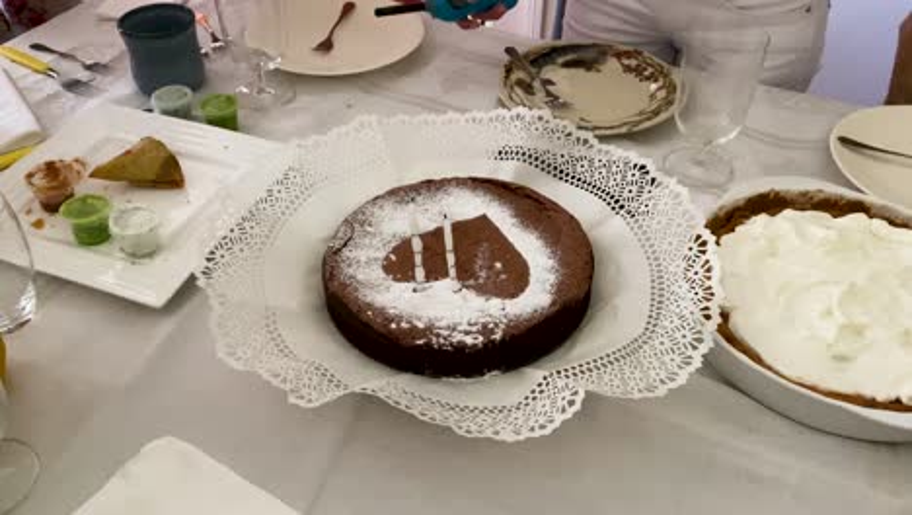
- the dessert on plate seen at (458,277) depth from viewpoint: 1014 mm
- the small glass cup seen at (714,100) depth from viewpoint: 1191 mm
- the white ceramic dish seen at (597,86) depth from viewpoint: 1309 mm
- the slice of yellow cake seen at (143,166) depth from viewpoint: 1167 mm
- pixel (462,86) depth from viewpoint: 1347 mm
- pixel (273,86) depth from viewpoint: 1343 mm
